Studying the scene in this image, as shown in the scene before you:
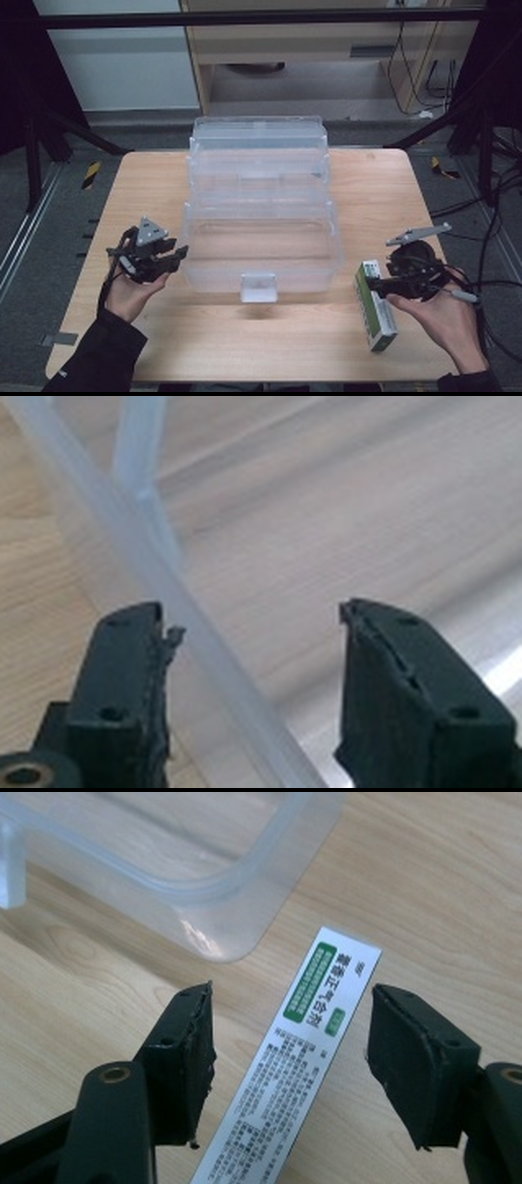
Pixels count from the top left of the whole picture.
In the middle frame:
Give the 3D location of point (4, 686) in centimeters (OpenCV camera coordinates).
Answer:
(-7.8, 2.9, 21.1)

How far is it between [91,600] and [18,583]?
26 millimetres

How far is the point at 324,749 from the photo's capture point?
0.668 ft

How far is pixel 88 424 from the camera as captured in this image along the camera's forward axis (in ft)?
0.900

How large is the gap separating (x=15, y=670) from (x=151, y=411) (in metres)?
0.120

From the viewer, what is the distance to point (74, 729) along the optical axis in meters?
0.074

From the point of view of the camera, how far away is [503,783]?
0.079m

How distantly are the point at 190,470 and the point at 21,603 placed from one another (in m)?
0.078

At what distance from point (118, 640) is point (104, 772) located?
22 mm

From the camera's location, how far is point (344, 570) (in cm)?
23.9

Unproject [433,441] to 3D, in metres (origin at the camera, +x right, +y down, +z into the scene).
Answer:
(0.061, -0.055, 0.272)

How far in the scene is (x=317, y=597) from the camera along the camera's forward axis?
23.2 centimetres

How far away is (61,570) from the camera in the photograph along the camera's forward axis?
0.236m

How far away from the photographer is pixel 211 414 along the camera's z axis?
0.278m

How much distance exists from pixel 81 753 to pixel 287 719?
13.8 cm

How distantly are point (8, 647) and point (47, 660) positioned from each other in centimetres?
1.4

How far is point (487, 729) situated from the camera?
0.253ft

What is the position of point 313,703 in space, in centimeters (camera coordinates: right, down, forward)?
(1.5, 3.2, 21.1)
